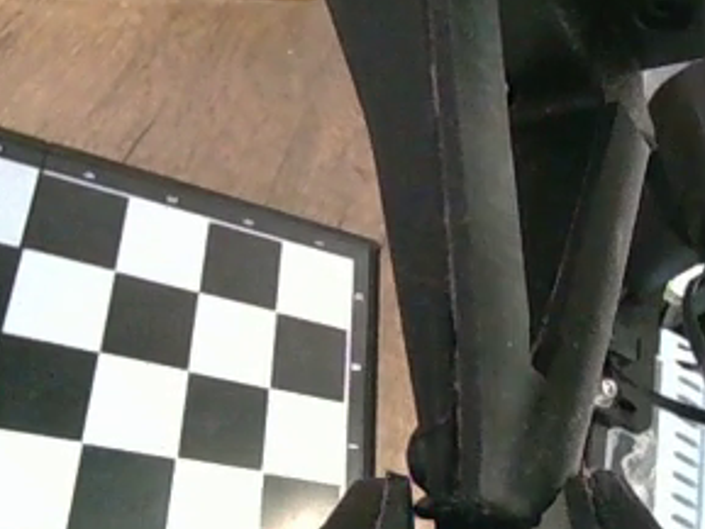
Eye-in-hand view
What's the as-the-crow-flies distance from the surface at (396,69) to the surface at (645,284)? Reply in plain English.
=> It's about 0.423 metres.
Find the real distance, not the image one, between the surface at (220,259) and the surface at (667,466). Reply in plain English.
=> It's about 0.250 metres.
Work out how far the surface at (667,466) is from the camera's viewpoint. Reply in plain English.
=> I'd estimate 0.474 metres.
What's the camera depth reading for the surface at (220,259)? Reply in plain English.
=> Around 0.384 metres.
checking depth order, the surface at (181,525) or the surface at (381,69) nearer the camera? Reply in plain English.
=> The surface at (381,69) is nearer the lens.
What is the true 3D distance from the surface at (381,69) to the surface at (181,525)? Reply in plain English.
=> Somewhere around 0.274 metres.
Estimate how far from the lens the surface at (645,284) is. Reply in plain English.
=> I'd say 0.480 metres.
